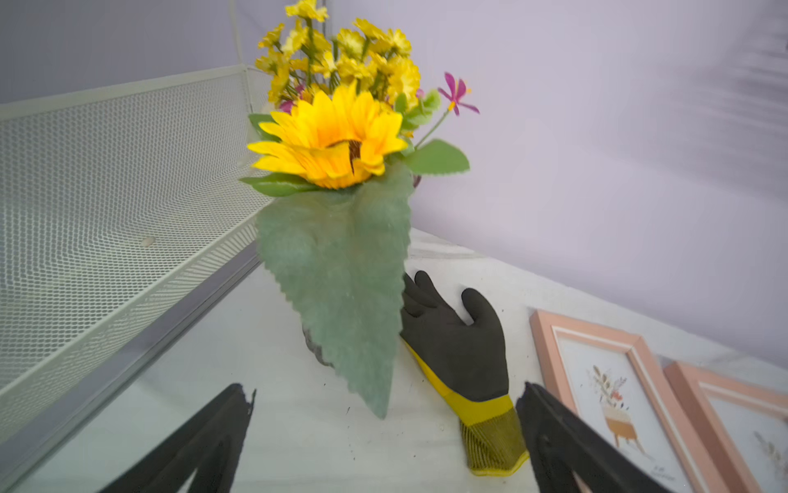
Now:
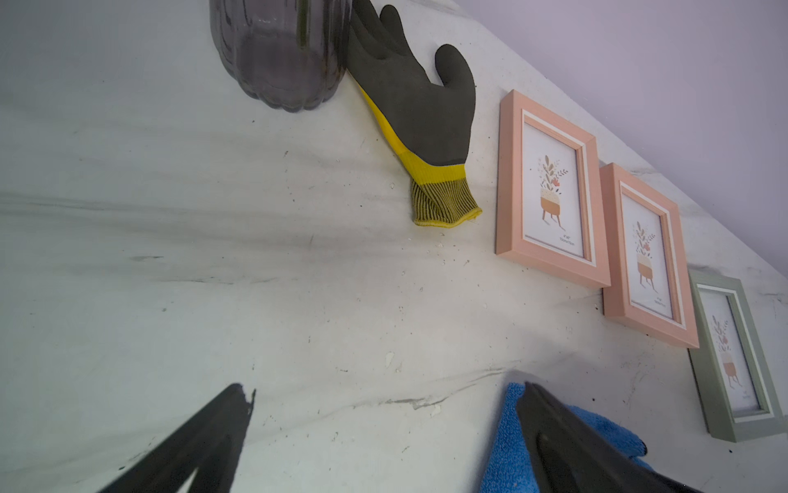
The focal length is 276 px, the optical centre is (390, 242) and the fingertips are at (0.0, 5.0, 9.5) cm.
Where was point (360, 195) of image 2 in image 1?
[413, 443]
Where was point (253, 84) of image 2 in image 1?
[324, 357]
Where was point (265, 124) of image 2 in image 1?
[333, 384]
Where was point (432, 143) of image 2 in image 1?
[472, 378]
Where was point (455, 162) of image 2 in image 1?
[498, 395]
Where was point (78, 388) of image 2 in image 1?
out of view
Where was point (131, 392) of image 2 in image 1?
out of view
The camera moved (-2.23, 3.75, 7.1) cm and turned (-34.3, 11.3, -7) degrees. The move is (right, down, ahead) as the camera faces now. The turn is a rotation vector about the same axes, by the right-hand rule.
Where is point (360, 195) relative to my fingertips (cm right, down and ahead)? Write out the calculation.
Match in image 1: (413, 443)
Lens distortion: small, but non-square pixels can throw off triangulation
Depth by eye ≈ 24.4 cm
Right of the camera ≈ -2.6 cm
Down from the camera ≈ -3.9 cm
From the fingertips = (right, down, depth) - fingertips = (-2.6, -3.9, 24.4) - (0.0, 5.0, 9.5) = (-2.6, -8.9, 14.9) cm
Between the fingers? no
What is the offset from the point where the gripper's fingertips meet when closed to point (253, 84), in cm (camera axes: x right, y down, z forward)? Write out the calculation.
Match in image 1: (324, 357)
Lens distortion: small, but non-square pixels can throw off triangulation
Depth by eye ≈ 21.7 cm
Right of the camera ≈ -10.8 cm
Down from the camera ≈ -11.7 cm
From the fingertips = (right, down, depth) - fingertips = (-10.8, -11.7, 21.7) - (0.0, 5.0, 9.5) = (-10.8, -16.7, 12.2) cm
Between the fingers? no
